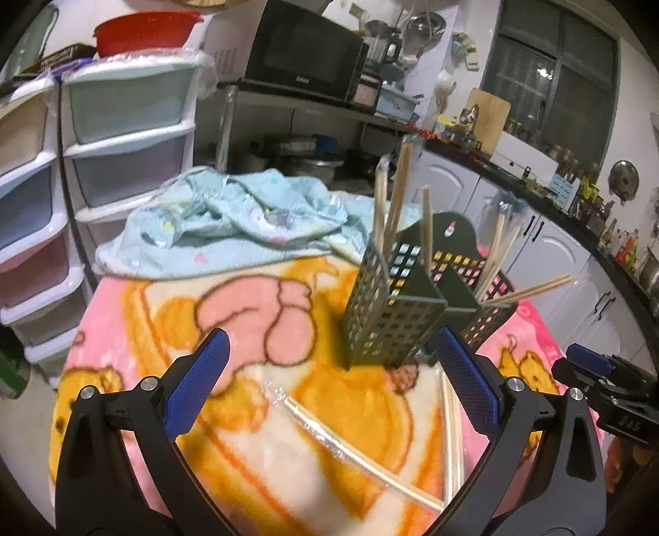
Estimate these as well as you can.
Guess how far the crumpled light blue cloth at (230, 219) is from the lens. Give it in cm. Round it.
about 35 cm

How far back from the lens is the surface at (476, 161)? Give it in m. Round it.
about 1.16 m

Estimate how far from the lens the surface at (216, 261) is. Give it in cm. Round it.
about 32 cm

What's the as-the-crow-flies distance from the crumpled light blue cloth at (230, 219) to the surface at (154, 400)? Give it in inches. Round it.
about 13 in

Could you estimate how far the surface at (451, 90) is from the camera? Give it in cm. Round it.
about 134 cm

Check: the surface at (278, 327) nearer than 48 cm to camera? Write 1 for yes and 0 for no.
1

